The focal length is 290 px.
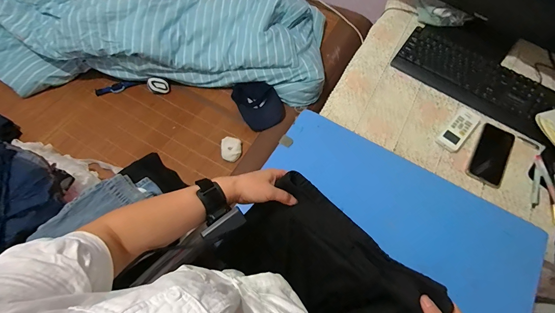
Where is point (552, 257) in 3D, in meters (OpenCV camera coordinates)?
(0.600, 0.220, 0.625)

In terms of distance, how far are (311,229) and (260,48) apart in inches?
31.33

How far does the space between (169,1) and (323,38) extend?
668 mm

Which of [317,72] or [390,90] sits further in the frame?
[317,72]

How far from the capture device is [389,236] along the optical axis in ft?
2.224

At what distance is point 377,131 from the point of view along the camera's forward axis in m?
0.745

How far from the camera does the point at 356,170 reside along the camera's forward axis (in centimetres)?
73.3

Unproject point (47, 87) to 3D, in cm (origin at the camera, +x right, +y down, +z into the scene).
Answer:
(-98.5, -29.5, 122.4)

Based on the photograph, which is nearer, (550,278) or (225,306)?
(225,306)

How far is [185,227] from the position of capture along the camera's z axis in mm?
423

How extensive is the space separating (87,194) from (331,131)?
22.80 inches

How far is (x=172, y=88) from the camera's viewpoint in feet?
3.969

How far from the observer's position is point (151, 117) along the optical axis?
1174 mm

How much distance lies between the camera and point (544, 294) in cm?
80.2

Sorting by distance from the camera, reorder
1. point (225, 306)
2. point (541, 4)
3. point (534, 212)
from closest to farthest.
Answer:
point (225, 306), point (534, 212), point (541, 4)

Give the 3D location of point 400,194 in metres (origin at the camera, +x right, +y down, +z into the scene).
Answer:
(0.302, 0.093, 0.703)

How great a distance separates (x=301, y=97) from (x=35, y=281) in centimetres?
102.5

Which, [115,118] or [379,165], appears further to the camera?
[115,118]

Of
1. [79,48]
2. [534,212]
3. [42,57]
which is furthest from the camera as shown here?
[42,57]

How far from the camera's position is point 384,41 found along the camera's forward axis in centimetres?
86.8

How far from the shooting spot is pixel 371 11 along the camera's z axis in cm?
127.0

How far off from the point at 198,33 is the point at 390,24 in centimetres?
72.8

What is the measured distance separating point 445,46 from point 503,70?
0.534 ft
